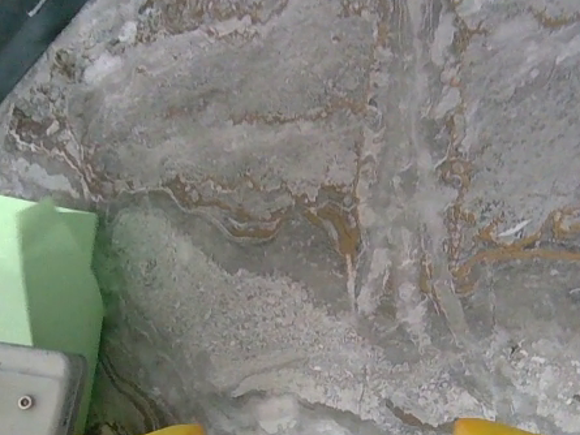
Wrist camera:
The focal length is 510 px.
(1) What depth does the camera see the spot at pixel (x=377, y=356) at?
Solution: 18.5 centimetres
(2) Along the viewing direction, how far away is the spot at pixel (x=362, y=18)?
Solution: 20.1 centimetres
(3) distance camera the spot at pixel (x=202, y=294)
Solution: 24.8 centimetres
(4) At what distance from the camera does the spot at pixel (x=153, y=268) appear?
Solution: 27.4 centimetres
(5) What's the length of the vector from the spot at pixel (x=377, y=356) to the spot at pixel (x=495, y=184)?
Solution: 7.5 centimetres
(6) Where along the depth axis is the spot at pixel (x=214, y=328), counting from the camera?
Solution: 24.2 centimetres
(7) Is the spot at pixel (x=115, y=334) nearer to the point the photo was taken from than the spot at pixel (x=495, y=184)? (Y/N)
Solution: N
